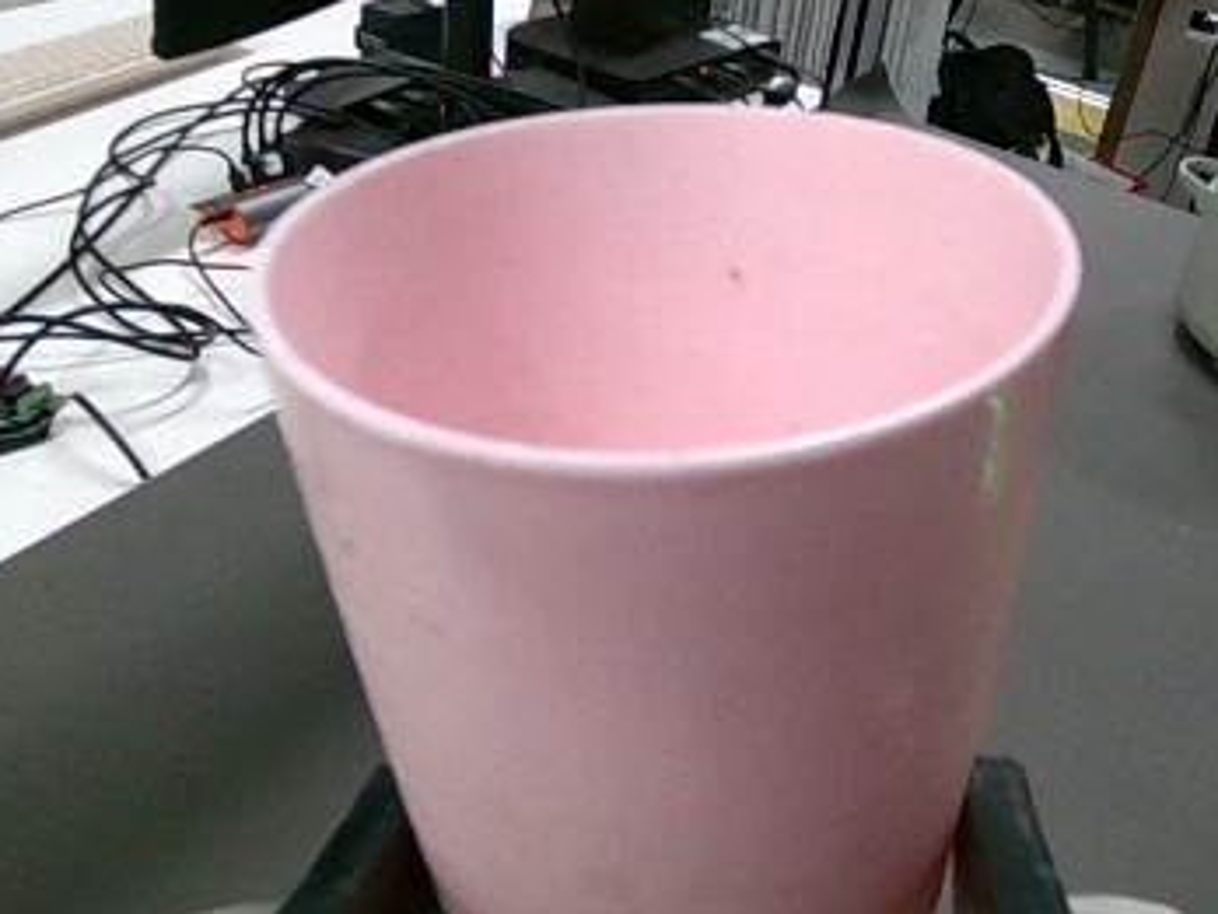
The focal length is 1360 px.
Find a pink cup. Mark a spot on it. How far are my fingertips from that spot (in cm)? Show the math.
Where the fingertips would meet: pixel (699, 885), depth ≈ 16.4 cm
Pink cup: pixel (670, 393), depth ≈ 16.1 cm
Ahead = object depth - fingertip depth = 16.1 - 16.4 = -0.3 cm
Right of the fingertips ≈ -0.3 cm
Down from the fingertips ≈ -6.0 cm
Straight-line distance = √(ahead² + right² + down²) = √((-0.3)² + (-0.3)² + (-6.0)²) = 6.0 cm
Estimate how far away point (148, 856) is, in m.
0.552
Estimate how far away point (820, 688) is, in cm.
10.2
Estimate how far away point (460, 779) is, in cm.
11.2
